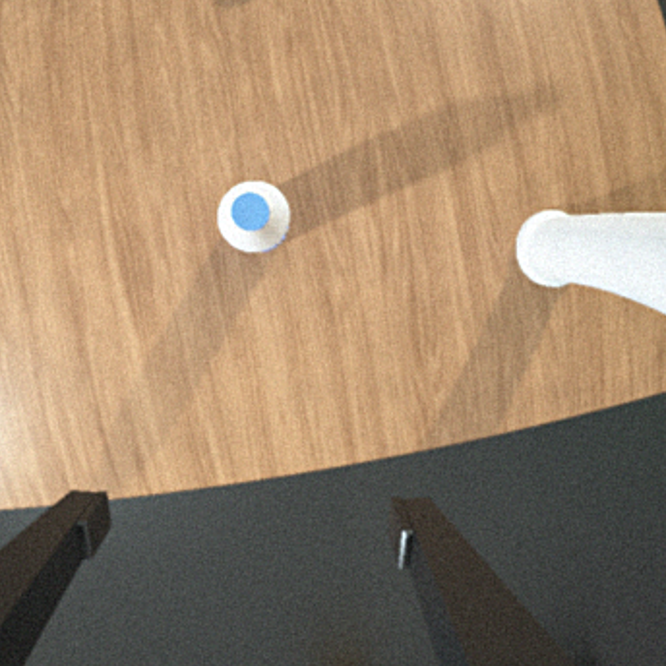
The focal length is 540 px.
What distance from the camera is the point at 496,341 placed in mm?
635

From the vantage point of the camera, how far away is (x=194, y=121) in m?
0.565

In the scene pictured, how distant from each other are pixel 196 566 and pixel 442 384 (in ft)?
4.221

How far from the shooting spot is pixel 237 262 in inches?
23.38

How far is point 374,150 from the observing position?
1.932ft

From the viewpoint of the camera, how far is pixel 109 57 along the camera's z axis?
1.780 ft

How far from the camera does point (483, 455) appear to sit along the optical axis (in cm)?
160.0

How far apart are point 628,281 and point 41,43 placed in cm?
67.6

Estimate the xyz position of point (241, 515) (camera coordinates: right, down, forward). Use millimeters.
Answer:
(-274, 555, 1558)

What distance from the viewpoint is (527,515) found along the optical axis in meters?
1.651

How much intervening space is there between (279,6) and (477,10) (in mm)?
241

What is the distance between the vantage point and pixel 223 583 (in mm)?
1591

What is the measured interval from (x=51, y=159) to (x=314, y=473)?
47.72 inches

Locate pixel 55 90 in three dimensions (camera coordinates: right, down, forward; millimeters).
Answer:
(-326, -295, 541)
